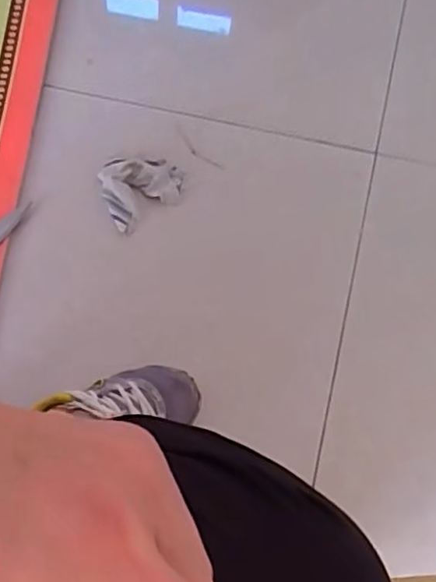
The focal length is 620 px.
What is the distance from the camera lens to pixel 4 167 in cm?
133.6

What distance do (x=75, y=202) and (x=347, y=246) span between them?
1.154ft

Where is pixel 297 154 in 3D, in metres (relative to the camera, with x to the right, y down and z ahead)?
(0.098, -0.174, 0.846)

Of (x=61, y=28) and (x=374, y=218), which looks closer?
(x=374, y=218)

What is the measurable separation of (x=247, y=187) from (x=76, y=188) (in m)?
0.22

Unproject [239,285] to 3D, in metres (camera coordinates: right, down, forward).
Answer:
(0.024, -0.005, 0.807)

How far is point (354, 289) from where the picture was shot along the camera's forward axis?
799mm

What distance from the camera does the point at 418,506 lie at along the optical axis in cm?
68.5

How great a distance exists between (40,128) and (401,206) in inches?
18.89

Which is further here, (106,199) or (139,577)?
(106,199)

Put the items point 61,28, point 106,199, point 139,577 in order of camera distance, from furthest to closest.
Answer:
point 61,28
point 106,199
point 139,577

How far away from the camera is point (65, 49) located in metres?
0.94

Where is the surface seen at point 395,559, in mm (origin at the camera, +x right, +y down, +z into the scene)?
(178, 276, 639)

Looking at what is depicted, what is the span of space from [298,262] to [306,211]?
6.9 cm

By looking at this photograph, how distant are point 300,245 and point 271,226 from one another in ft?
0.15

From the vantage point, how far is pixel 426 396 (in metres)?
0.76

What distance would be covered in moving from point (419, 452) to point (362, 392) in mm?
90

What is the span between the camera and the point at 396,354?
2.562 feet

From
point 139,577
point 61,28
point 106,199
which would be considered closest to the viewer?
point 139,577

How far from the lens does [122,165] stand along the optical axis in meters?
0.81

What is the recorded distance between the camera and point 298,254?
2.649 ft

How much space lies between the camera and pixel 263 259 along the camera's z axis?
2.644ft
